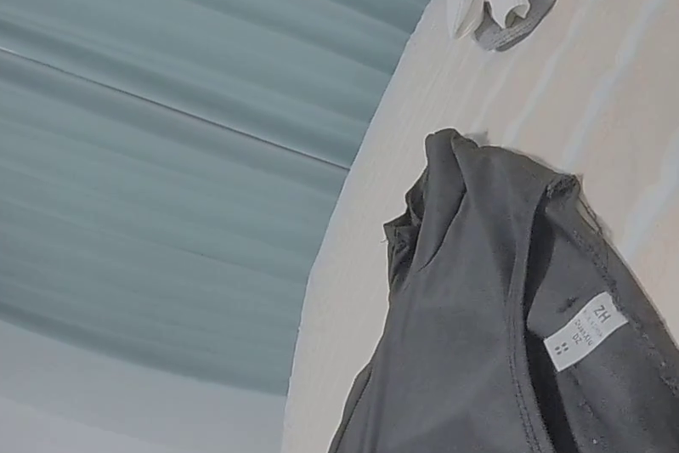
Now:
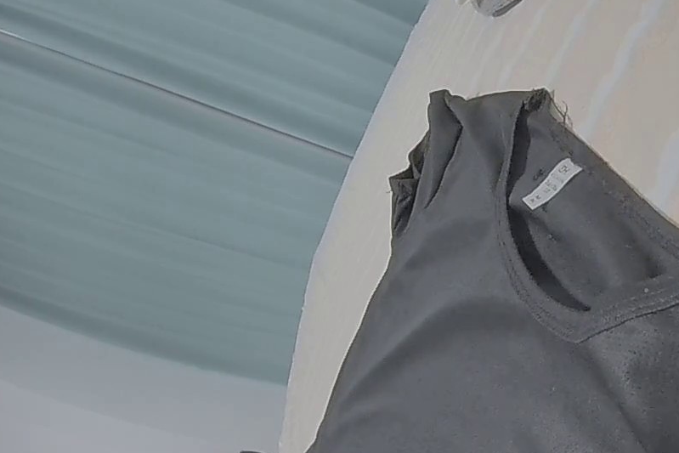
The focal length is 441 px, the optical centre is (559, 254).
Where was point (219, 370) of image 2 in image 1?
[218, 382]
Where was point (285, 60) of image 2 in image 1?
[277, 70]
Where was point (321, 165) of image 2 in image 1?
[317, 177]
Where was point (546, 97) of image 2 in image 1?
[573, 186]
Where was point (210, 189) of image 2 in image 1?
[203, 202]
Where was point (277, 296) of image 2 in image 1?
[274, 308]
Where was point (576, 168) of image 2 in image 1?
[612, 326]
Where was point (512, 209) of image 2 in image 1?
[526, 347]
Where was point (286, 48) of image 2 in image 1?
[278, 58]
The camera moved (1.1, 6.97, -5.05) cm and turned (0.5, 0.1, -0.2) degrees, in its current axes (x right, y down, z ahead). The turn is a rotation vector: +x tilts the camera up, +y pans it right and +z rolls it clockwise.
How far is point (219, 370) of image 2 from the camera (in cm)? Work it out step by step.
Same point in image 1: (218, 382)
Lens distortion: too large to triangulate
Estimated depth ≈ 222.0 cm
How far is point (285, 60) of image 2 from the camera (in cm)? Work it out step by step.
Same point in image 1: (277, 70)
Lens distortion: too large to triangulate
Estimated depth ≈ 140.2 cm
